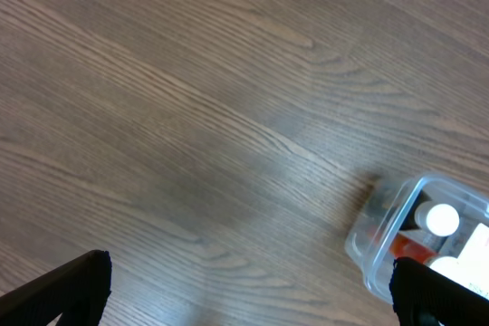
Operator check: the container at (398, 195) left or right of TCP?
Right
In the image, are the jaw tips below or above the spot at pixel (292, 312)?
Above
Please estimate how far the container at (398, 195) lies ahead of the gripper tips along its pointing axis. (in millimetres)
182mm
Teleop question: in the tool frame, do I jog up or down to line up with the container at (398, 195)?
Down
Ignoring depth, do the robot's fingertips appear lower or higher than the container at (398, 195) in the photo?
Lower
